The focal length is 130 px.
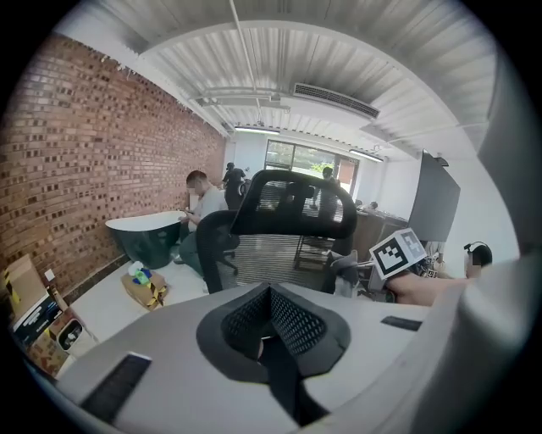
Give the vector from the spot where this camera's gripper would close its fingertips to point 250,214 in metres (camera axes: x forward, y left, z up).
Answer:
(0.157, 0.052, 0.052)

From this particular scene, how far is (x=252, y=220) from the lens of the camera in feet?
0.91

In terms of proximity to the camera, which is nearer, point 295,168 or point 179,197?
point 179,197

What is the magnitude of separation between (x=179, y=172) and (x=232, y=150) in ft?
7.44

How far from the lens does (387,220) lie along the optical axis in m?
0.96

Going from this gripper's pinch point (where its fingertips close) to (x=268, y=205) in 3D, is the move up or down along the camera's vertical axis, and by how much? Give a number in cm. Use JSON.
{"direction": "up", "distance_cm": 7.2}

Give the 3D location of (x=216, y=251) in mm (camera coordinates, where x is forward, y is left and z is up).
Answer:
(299, 136, -94)

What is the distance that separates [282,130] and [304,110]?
1.76 metres

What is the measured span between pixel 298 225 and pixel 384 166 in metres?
4.87

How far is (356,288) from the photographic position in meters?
1.26

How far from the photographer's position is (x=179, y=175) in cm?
203.5

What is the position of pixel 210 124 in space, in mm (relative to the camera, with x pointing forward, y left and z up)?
(2591, 1485, 2214)

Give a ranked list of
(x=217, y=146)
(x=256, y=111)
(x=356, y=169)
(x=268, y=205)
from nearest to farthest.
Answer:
(x=268, y=205)
(x=256, y=111)
(x=217, y=146)
(x=356, y=169)

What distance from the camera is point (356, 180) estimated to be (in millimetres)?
3810

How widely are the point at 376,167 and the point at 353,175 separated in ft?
3.00

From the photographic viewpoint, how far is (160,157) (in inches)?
58.55

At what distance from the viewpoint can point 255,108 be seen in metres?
2.44

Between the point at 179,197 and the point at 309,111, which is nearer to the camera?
the point at 309,111

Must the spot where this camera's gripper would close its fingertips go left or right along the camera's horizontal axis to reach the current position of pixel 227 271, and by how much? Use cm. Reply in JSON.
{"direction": "left", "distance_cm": 12.3}

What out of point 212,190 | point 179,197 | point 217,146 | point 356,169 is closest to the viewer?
point 212,190

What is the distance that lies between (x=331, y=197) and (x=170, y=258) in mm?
1900

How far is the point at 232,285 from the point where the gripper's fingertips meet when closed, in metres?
0.28

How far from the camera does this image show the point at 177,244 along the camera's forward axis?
1.48 metres

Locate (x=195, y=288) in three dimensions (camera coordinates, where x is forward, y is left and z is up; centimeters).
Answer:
(110.9, 79.0, -78.0)

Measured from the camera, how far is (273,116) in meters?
2.71

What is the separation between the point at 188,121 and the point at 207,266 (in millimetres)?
2827

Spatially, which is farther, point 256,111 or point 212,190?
point 256,111
